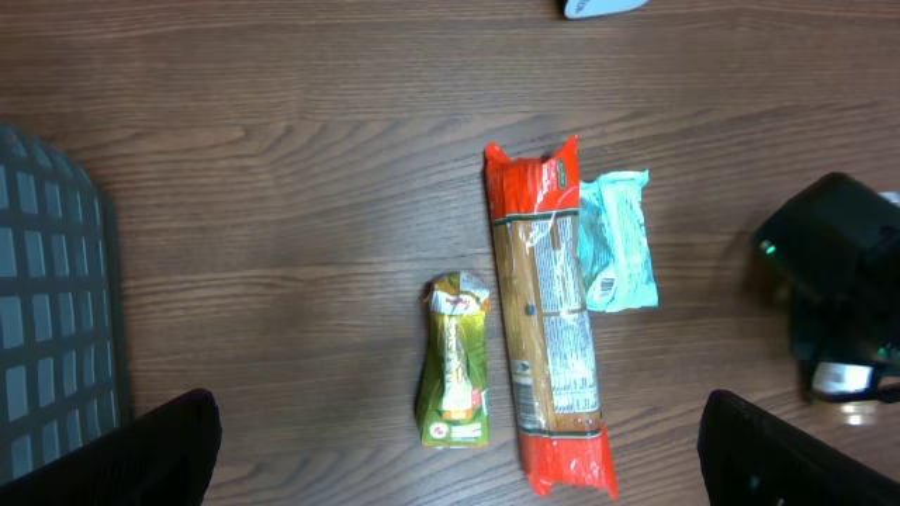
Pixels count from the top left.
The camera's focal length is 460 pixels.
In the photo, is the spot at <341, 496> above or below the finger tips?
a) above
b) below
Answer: b) below
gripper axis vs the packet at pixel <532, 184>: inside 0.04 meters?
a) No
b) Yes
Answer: a) No
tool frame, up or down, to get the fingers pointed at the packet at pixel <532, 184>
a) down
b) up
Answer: a) down
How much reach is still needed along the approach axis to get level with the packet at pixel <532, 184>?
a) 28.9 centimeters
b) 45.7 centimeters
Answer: a) 28.9 centimeters
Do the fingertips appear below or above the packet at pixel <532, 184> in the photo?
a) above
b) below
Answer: b) below
